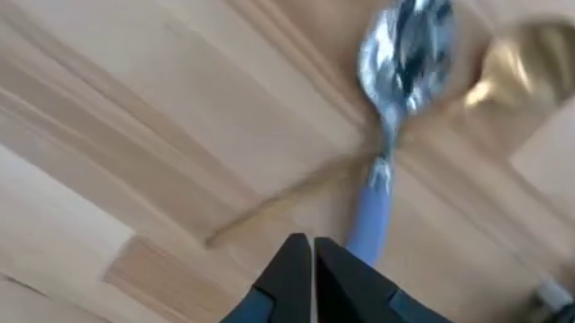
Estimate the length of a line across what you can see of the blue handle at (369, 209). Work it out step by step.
Physical span ≈ 1.5 cm
Endpoints: (358, 207), (388, 214)
Span in pixels = sqrt((388 - 358)^2 + (214 - 207)^2) = 31 px
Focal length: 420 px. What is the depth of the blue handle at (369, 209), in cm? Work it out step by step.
Distance = focal length * physical span / span in pixels = 420 * 1.5 / 31 = 20.3 cm
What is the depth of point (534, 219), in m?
0.200
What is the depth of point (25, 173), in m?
0.181
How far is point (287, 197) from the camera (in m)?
0.191
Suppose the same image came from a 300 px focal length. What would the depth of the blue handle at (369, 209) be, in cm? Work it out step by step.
Distance = focal length * physical span / span in pixels = 300 * 1.5 / 31 = 14.5 cm
